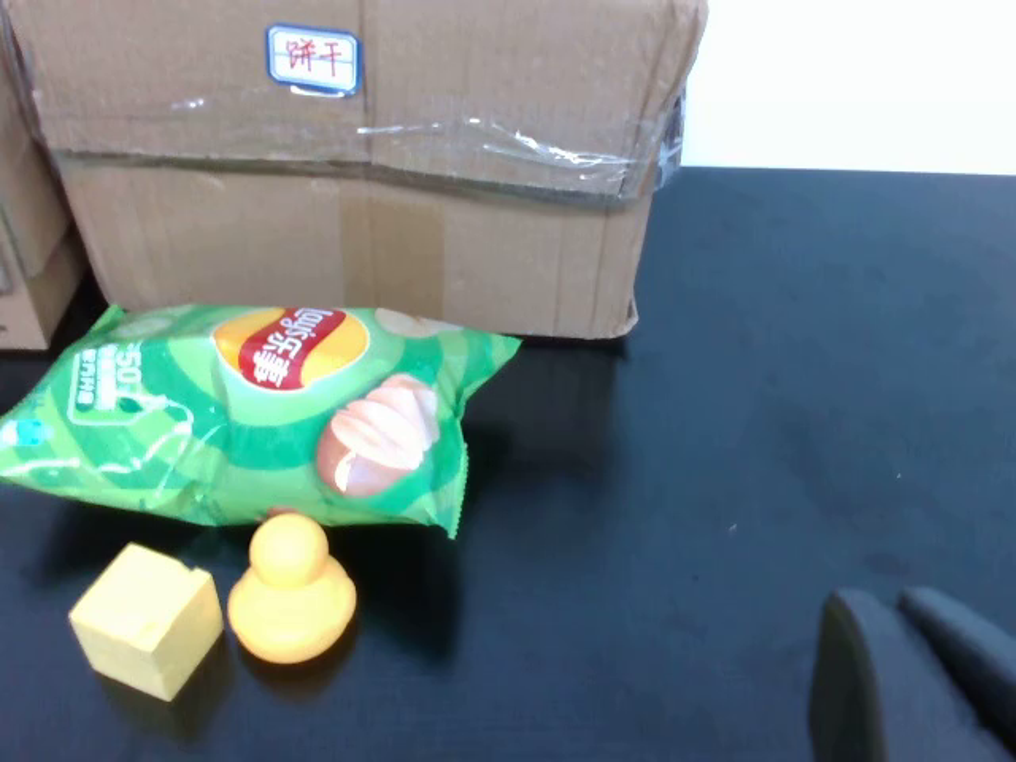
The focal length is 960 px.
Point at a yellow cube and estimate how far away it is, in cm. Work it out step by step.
Pixel: (146, 619)
Endpoints: (103, 676), (196, 567)
Apparent span = √((196 − 103)² + (676 − 567)²) = 143 px
Real span ≈ 5.4 cm
Depth = focal length × real span ÷ apparent span = 960 × 5.4 ÷ 143 = 36.3 cm
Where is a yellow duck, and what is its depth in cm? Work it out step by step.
Pixel: (291, 591)
Endpoints: (268, 663), (322, 529)
Apparent span = √((322 − 268)² + (663 − 529)²) = 144 px
Real span ≈ 5.3 cm
Depth = focal length × real span ÷ apparent span = 960 × 5.3 ÷ 144 = 35.3 cm
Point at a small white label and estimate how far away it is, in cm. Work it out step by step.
Pixel: (313, 57)
Endpoints: (267, 61), (357, 61)
Apparent span = 357 − 267 = 90 px
Real span ≈ 3.8 cm
Depth = focal length × real span ÷ apparent span = 960 × 3.8 ÷ 90 = 40.5 cm
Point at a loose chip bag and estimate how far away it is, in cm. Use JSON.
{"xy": [254, 413], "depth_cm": 38.3}
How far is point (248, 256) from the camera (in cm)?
48.1
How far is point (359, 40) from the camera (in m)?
0.396
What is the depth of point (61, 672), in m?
0.366
